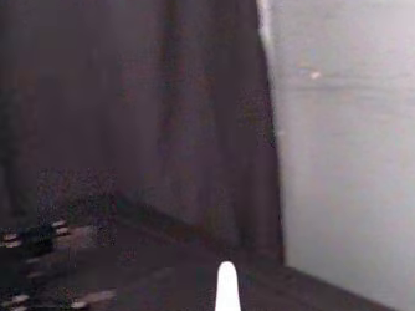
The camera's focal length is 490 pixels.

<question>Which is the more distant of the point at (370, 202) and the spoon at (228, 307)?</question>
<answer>The point at (370, 202)</answer>
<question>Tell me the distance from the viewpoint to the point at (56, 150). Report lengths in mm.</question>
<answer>Around 857 mm</answer>
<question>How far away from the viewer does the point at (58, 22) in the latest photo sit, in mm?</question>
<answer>Around 803 mm</answer>
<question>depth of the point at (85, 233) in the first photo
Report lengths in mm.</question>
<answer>Around 437 mm</answer>
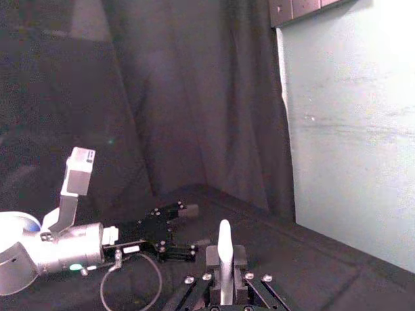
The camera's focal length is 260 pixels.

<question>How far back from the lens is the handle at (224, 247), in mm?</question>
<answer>Around 145 mm</answer>
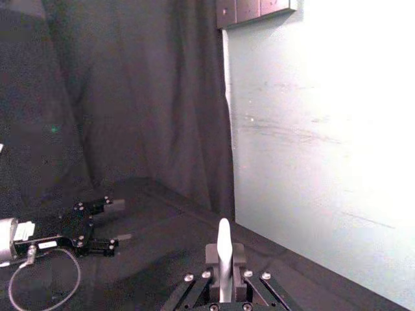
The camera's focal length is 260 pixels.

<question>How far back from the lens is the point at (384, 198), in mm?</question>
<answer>Around 614 mm</answer>
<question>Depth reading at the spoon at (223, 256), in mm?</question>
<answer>Around 145 mm</answer>
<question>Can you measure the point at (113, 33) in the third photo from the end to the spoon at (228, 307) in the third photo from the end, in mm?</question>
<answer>Around 760 mm</answer>
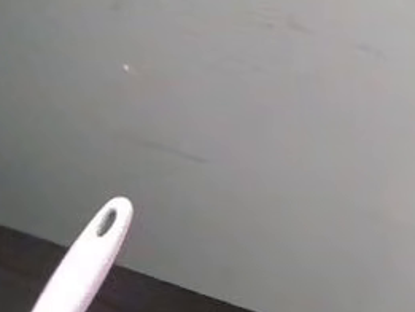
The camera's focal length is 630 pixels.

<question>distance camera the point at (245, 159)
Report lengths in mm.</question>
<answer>Around 751 mm</answer>
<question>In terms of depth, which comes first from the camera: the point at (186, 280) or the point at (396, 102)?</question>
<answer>The point at (396, 102)</answer>
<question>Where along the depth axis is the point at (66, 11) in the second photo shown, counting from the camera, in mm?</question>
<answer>Around 668 mm</answer>
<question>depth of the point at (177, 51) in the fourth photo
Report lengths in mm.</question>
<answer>Around 731 mm</answer>
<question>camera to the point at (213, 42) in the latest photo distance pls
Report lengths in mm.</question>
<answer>Around 711 mm</answer>
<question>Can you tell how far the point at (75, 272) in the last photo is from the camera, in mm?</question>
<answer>Around 216 mm</answer>
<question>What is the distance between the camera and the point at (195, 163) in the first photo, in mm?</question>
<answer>Around 950 mm</answer>
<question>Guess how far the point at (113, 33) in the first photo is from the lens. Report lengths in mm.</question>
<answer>Around 845 mm</answer>
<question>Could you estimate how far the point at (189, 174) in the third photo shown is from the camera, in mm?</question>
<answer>Around 966 mm</answer>
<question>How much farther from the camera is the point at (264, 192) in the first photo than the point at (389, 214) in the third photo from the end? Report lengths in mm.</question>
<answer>259 mm</answer>
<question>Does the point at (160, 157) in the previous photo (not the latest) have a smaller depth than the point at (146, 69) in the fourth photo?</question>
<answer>No</answer>
